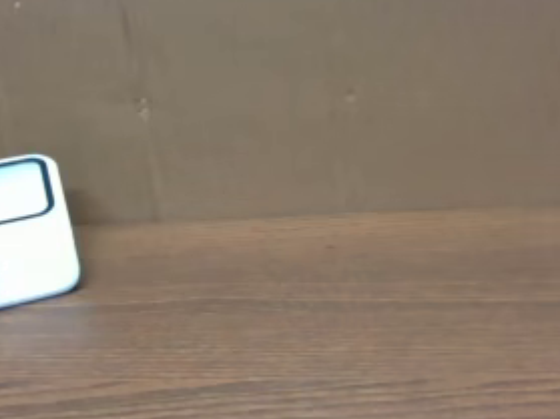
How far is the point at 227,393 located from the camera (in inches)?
15.61

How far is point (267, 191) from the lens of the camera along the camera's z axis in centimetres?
63.4

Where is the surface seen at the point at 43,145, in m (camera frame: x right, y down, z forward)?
(-0.235, -0.063, 0.633)

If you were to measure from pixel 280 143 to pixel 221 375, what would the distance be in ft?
0.864

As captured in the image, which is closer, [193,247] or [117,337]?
[117,337]

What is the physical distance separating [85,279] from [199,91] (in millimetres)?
199

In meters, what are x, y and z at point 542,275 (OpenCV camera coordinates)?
(0.197, 0.051, 0.500)

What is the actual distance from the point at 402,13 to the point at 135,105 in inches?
9.95

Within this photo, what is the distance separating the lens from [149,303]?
1.655ft

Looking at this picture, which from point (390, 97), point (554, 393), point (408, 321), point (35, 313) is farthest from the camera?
point (390, 97)

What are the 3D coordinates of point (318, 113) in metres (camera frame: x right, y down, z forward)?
(0.034, -0.087, 0.598)

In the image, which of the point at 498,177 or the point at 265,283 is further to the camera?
the point at 498,177

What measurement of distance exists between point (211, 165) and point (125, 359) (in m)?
0.243

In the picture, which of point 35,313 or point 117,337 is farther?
point 35,313

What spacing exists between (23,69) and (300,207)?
0.963 feet

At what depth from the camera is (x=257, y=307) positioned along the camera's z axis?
0.486m

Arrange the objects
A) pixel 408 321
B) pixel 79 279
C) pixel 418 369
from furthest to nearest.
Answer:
pixel 79 279
pixel 408 321
pixel 418 369

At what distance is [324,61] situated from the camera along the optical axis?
22.82 inches

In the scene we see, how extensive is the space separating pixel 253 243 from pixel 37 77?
258mm

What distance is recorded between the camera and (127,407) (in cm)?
39.0

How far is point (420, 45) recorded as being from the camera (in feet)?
1.863

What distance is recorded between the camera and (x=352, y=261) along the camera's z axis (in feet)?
1.783

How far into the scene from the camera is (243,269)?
1.779 ft
